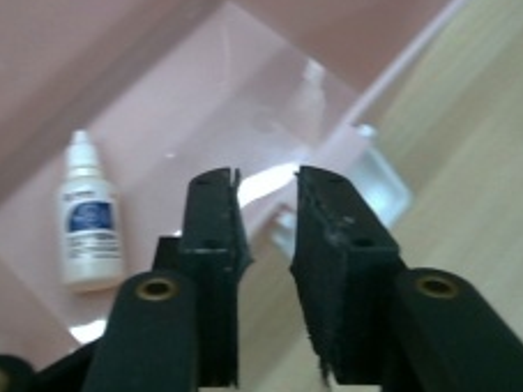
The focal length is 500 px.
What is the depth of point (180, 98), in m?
0.294
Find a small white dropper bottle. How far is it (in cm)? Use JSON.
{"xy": [91, 254], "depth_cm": 23.3}
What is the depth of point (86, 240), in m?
0.235
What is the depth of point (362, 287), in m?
0.077
